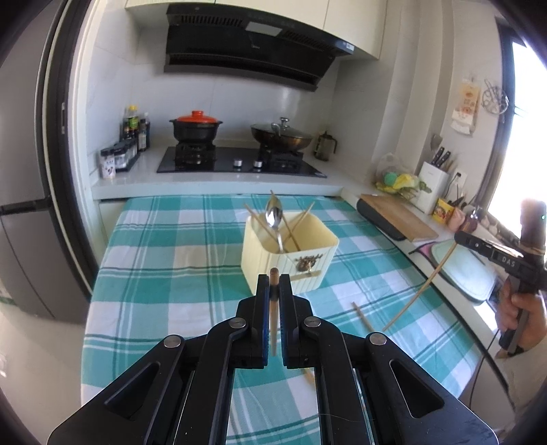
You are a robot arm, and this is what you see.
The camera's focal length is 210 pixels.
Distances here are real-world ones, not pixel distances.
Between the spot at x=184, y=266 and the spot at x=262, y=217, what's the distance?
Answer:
0.203 meters.
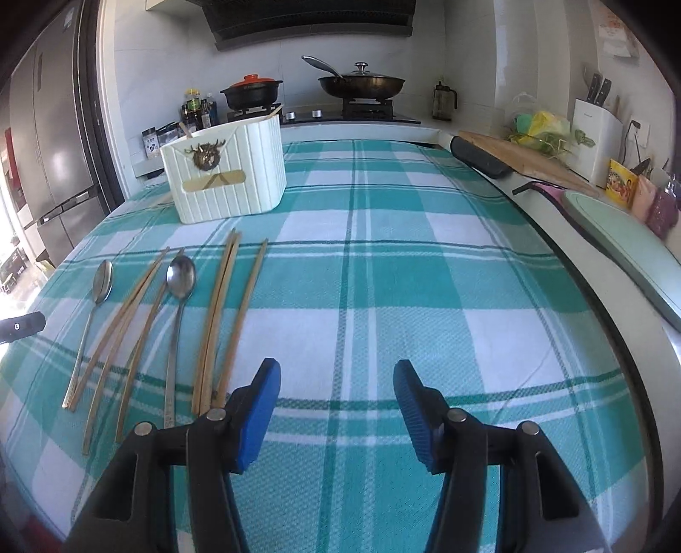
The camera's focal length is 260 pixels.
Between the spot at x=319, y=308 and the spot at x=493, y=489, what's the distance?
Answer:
0.179 meters.
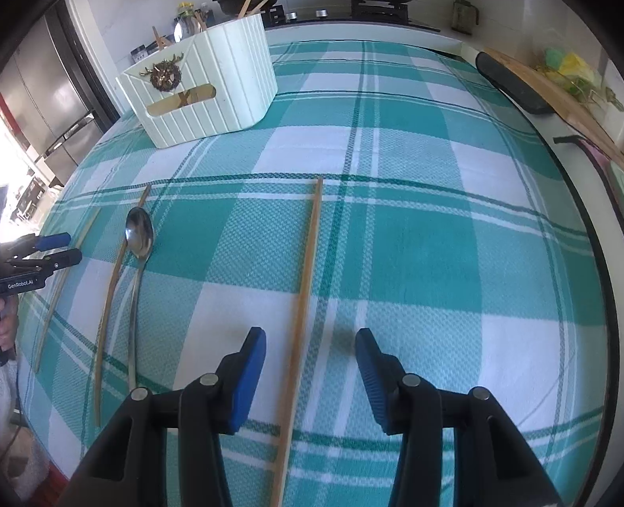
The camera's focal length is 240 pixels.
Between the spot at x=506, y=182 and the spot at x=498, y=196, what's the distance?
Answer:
0.029 meters.
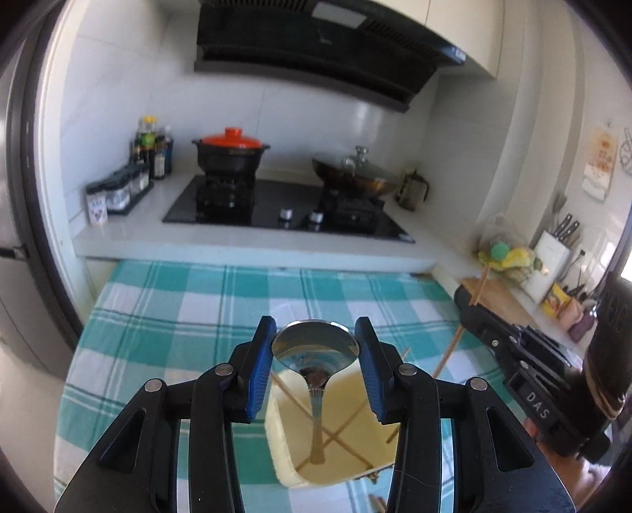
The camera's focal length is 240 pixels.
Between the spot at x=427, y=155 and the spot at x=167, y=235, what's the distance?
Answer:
1.115 meters.
